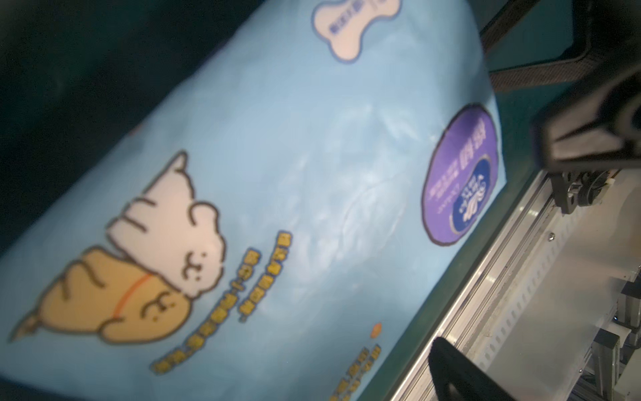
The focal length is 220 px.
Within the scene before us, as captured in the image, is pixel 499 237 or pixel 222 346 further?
pixel 499 237

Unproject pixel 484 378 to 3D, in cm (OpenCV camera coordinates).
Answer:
(5.2, 4.9, 6.9)

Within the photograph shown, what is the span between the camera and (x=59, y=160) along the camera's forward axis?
7.4 cm

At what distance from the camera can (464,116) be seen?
66mm

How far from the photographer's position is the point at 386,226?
61 millimetres

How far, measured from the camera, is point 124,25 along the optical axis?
0.074 meters

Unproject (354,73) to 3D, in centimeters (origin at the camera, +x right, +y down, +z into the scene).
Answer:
(0.9, -3.0, 5.2)

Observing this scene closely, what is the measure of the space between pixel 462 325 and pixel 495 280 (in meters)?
0.057

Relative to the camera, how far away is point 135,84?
7.8 cm

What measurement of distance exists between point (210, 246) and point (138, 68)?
0.241 feet

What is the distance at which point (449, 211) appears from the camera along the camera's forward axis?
0.072 metres

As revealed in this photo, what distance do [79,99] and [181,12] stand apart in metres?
0.044

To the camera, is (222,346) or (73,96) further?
(73,96)

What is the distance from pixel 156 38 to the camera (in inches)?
3.07

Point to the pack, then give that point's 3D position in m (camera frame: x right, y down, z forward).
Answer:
[277, 174], at (-0.009, -0.007, 0.049)

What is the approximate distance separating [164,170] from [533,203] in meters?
0.309

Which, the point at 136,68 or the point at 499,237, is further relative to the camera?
the point at 499,237

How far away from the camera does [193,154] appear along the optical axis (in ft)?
0.147
